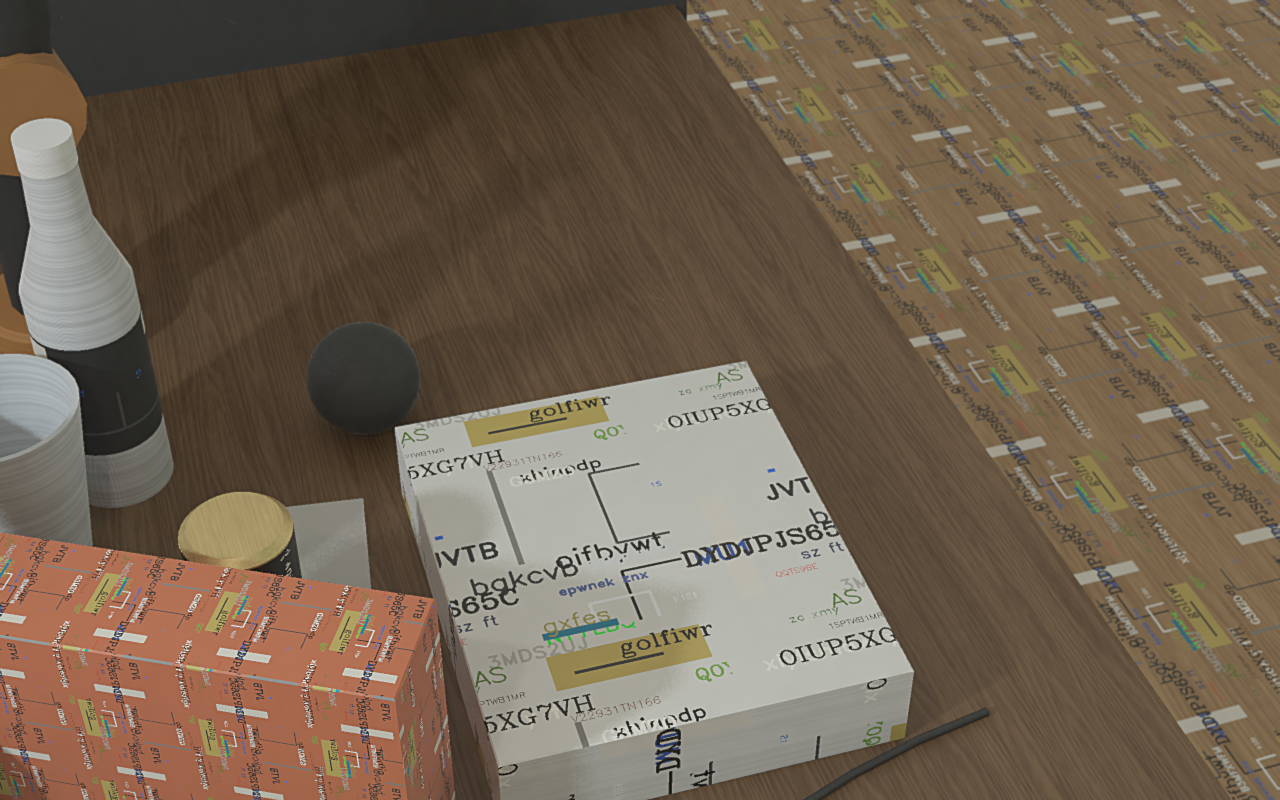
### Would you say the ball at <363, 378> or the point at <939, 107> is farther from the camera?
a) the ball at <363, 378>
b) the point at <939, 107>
b)

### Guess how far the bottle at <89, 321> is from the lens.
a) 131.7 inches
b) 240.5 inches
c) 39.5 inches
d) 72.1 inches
c)

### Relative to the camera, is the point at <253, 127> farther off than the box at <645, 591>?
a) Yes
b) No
a)

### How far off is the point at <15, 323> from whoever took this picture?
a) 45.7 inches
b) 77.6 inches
a)

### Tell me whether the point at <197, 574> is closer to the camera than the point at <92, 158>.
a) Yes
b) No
a)

